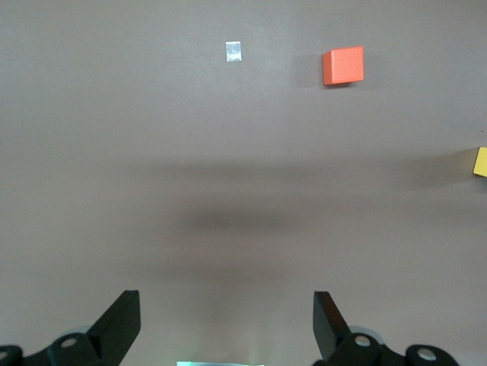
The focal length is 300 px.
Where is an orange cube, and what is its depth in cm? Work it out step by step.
Position in the image: (342, 62)
Edge pixels: (322, 68), (363, 63)
Span in pixels = √((363 − 322)² + (68 − 63)²) = 41 px
Real span ≈ 6.2 cm
Distance = focal length × real span ÷ span in pixels = 300 × 6.2 ÷ 41 = 45.4 cm
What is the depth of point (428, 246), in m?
0.588
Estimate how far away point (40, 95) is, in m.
0.493
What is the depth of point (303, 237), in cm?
57.6
